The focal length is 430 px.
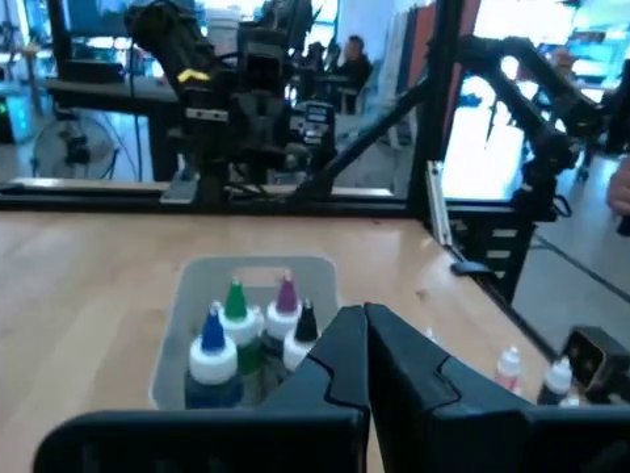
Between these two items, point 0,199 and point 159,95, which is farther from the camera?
point 159,95

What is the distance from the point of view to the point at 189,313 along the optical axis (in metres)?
0.387

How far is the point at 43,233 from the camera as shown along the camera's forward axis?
0.612m

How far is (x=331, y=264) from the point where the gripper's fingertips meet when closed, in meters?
0.286

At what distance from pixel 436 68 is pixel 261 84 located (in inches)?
11.81

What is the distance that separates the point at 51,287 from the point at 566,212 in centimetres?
91.0

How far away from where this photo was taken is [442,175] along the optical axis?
28.68 inches

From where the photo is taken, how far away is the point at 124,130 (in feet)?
10.152

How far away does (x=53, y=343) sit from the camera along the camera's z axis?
39.1cm

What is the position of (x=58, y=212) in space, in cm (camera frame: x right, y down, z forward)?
(-41.5, -3.9, 68.8)

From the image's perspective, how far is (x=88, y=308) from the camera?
446 millimetres

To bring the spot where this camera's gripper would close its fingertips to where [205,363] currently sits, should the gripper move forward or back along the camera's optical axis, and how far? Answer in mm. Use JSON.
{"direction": "forward", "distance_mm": 129}

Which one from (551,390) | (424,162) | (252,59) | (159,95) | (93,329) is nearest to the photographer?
(551,390)

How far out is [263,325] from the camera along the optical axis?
0.288 meters

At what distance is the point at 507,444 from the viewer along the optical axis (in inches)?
1.55

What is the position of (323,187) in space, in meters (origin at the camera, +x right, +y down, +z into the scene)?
(0.015, -0.086, 0.746)

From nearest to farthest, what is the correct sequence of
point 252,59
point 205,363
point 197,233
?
1. point 205,363
2. point 252,59
3. point 197,233

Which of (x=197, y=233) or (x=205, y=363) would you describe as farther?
(x=197, y=233)

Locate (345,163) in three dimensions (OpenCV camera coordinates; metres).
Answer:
(0.050, -0.118, 0.693)

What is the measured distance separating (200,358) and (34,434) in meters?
0.164

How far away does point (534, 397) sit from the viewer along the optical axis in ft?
1.199

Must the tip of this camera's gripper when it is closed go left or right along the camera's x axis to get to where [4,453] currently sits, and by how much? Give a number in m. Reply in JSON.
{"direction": "left", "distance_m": 0.221}

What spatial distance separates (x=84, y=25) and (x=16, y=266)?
0.798 metres

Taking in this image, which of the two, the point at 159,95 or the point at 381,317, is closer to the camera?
the point at 381,317

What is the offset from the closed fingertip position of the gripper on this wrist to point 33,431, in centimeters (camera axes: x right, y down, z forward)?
(-21.2, 11.9, 19.2)

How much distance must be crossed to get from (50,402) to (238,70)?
0.426m

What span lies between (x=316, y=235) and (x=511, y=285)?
447mm
